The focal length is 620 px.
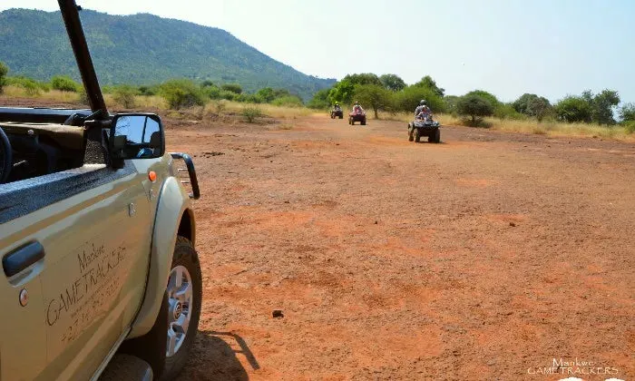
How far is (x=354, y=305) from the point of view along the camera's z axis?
508 centimetres

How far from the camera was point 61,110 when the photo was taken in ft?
11.5

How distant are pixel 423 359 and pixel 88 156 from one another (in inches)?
102

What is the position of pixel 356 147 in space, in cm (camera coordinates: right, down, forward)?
(122, -137, 1961)

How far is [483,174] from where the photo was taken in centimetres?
1327

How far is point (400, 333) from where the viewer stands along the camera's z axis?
4.54 metres

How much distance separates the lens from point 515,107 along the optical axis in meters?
72.2

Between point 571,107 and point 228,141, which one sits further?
point 571,107

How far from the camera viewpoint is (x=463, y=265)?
6285mm

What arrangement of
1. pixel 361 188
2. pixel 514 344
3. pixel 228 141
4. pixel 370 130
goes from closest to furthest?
pixel 514 344, pixel 361 188, pixel 228 141, pixel 370 130

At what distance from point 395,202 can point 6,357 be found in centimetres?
831

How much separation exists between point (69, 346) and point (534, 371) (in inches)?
119

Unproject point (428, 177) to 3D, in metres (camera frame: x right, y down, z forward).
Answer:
(2.27, -0.27, 12.59)

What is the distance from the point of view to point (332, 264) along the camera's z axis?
244 inches

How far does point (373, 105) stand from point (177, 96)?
65.8ft

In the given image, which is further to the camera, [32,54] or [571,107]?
[571,107]

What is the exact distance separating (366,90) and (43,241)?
54999 millimetres

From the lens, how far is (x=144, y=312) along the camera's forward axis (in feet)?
9.25

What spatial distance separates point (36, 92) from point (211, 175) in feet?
15.1

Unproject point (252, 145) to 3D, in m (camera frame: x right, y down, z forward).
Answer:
(-1.98, -1.37, 18.89)

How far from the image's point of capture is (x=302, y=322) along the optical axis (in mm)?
4688

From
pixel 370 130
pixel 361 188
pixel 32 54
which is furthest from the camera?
pixel 370 130

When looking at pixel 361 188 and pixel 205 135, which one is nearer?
pixel 361 188
